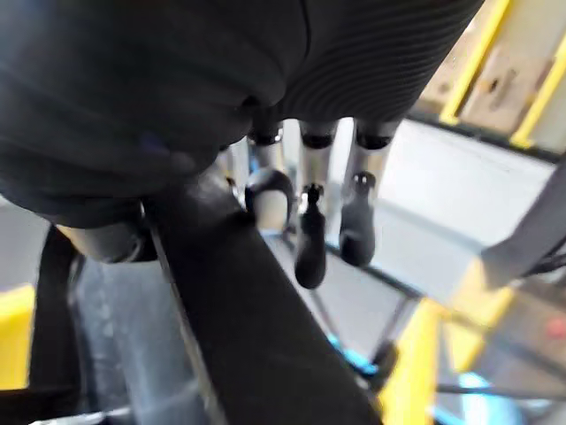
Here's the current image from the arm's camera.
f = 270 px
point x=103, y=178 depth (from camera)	61 millimetres
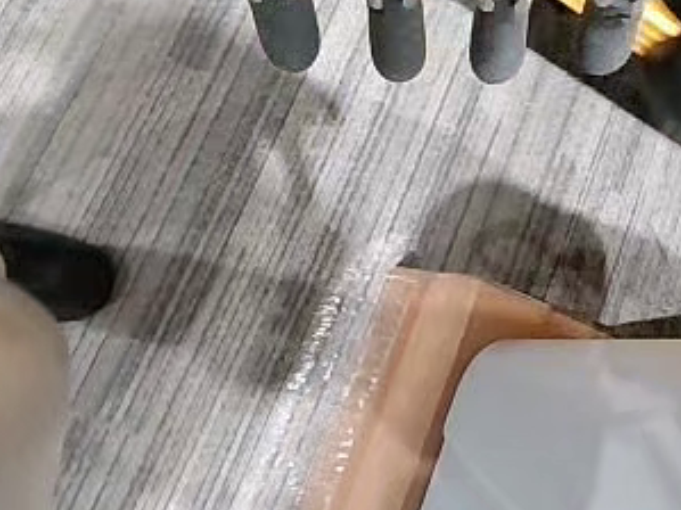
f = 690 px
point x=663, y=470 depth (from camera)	254 millimetres
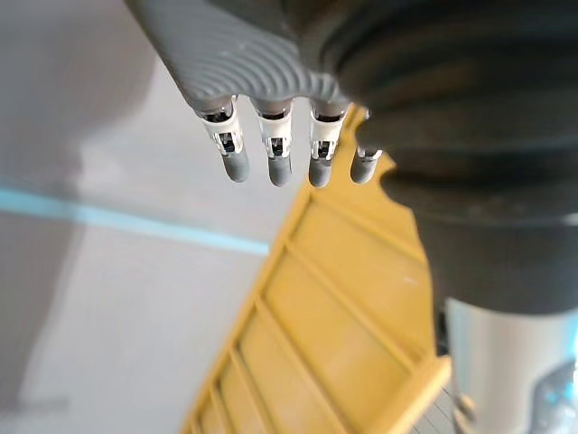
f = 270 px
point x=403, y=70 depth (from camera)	48 millimetres
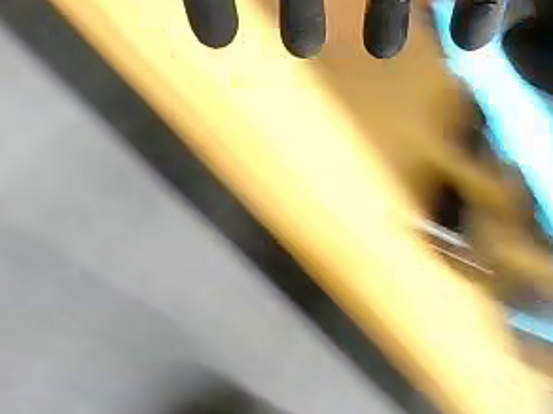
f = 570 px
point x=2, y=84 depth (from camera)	586 millimetres
